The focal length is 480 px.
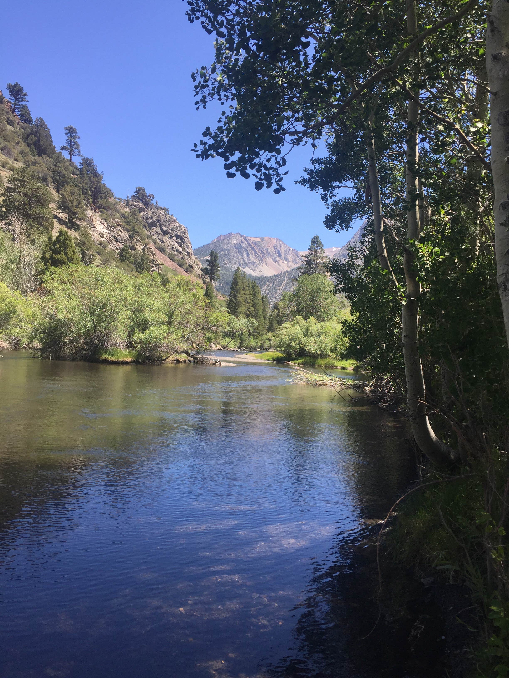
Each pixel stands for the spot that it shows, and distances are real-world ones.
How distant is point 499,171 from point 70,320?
47424 mm

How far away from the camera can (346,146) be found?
1315 cm

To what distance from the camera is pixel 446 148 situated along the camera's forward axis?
8297 mm

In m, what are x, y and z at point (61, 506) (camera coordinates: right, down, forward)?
(-4.31, 3.74, 10.59)

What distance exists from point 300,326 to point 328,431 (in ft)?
170

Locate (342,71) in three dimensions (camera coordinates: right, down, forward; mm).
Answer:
(1395, -4236, 7531)

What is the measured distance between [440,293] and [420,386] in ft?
6.21

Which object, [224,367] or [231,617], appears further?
[224,367]

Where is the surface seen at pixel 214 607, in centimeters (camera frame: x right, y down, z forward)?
(-58, 389, 689)

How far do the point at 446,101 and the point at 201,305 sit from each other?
52.6 meters

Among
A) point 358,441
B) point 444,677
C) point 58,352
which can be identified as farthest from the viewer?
point 58,352

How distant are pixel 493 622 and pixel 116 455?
12.4m

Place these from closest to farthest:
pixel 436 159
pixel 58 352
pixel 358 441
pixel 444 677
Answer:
1. pixel 444 677
2. pixel 436 159
3. pixel 358 441
4. pixel 58 352

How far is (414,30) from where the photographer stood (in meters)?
6.78

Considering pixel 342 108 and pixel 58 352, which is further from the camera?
pixel 58 352

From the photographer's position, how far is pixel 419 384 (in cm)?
862

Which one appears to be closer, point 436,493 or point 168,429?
point 436,493

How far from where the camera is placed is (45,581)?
740cm

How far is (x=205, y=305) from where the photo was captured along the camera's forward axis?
65375 millimetres

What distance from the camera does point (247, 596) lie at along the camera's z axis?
723cm

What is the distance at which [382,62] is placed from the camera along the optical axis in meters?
8.18

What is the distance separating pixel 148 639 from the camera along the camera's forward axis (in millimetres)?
6066

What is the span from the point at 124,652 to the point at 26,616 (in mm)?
1659
